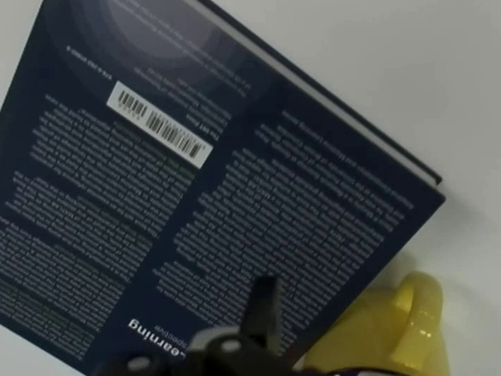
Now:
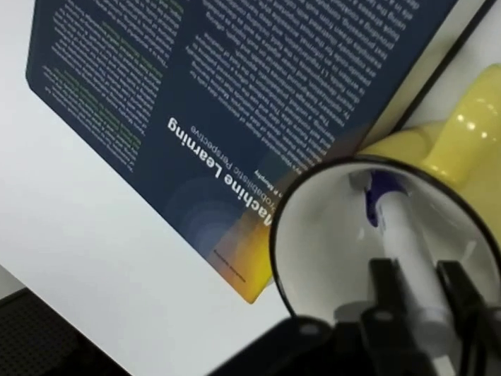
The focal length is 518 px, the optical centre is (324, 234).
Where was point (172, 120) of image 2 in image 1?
[133, 321]
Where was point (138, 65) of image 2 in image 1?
[96, 279]
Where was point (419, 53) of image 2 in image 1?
[364, 288]
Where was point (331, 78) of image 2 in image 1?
[295, 298]
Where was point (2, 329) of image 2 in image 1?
out of view
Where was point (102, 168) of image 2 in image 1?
[10, 338]
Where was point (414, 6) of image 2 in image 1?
[360, 261]
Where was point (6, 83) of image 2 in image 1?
out of view
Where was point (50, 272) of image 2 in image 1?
out of view
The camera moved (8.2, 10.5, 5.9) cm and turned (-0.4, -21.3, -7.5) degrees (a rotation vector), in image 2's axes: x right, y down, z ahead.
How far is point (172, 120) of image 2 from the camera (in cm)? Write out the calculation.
Match in image 1: (133, 321)
Lens distortion: small
Without the rotation = (133, 321) rotated by (0.4, 21.3, 7.5) degrees = (324, 300)
Parallax in y = 300 - 120 = 180 px
Pixels from centre = 300 - 234 = 66 px
Depth = (focal length * move down - pixels from centre * move ahead) / parallax = (518 * 10.5 - 66 * 5.9) / 180 = (5439 - 389.4) / 180 = 5049.6 / 180 = 28.1 cm
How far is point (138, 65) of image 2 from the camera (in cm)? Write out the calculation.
Match in image 1: (96, 279)
Lens distortion: small
Without the rotation = (96, 279) rotated by (0.4, 21.3, 7.5) degrees = (298, 256)
Parallax in y = 256 - 65 = 191 px
Pixels from centre = 256 - 234 = 22 px
Depth = (focal length * move down - pixels from centre * move ahead) / parallax = (518 * 10.5 - 22 * 5.9) / 191 = (5439 - 129.8) / 191 = 5309.2 / 191 = 27.8 cm
